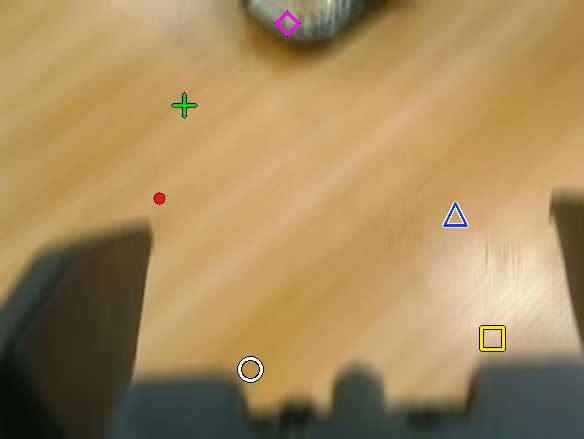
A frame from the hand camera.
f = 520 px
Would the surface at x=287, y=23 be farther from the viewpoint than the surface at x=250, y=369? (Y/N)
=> Y
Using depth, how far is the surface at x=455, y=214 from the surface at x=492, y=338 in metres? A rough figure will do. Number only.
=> 0.08
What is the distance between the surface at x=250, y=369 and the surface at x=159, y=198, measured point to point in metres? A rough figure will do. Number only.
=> 0.12
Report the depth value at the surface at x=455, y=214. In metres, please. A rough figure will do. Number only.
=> 0.31
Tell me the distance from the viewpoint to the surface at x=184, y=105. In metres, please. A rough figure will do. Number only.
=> 0.34
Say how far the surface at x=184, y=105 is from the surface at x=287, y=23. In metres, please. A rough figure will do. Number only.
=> 0.08
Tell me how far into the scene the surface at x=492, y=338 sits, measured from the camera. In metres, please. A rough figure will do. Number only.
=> 0.28
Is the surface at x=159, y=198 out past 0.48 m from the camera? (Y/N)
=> N
